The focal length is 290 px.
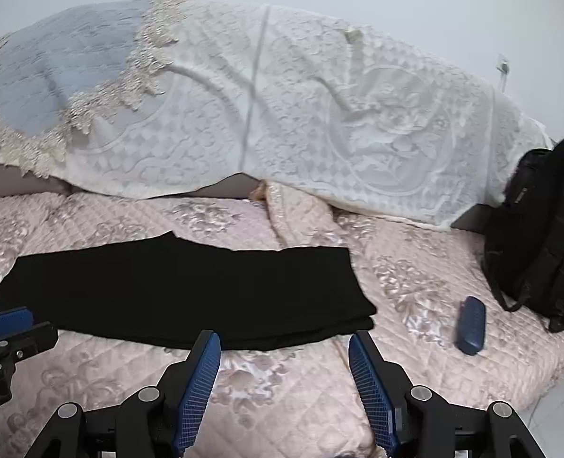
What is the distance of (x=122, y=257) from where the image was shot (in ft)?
1.375

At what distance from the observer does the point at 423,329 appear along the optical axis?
0.432m

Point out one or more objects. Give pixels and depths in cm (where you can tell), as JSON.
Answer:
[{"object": "bed", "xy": [308, 400], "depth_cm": 28.1}, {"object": "black backpack", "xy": [558, 229]}, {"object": "small blue case", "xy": [470, 324], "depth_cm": 40.6}]

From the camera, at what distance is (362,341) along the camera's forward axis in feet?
0.332

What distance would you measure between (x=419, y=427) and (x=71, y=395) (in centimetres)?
33.1

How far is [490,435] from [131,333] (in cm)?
35.8

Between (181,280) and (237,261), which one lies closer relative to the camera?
(181,280)

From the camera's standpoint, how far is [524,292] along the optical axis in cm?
49.5

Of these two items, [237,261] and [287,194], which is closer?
[237,261]

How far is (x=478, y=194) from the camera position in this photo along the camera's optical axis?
836mm

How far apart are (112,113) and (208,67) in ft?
0.831

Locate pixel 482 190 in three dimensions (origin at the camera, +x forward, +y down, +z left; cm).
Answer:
(83.4, -15.7, -69.4)

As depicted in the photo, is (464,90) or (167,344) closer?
(167,344)

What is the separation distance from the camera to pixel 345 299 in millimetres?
406

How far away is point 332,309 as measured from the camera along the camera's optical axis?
15.16 inches

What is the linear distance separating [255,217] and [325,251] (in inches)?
8.30

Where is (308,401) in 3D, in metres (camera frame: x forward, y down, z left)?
(0.279, 0.189, -0.030)

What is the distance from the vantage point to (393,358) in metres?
0.350
